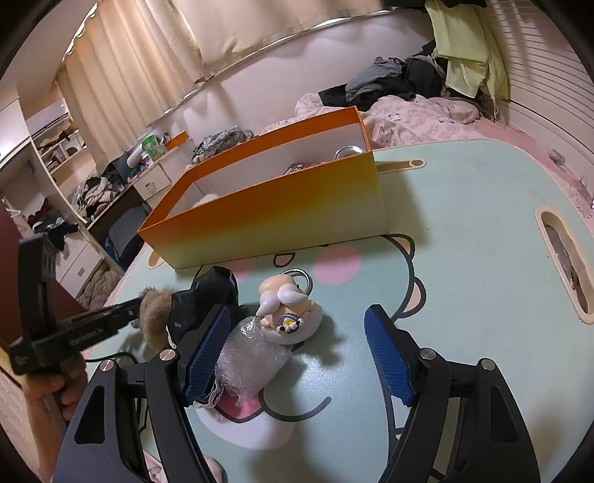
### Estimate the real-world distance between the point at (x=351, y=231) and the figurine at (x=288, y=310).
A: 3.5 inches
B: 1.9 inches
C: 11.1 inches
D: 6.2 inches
A

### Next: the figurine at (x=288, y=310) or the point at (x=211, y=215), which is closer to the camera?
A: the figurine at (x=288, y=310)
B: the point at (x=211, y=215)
A

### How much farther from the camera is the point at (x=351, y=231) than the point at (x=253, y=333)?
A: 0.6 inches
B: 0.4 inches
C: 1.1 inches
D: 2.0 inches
D

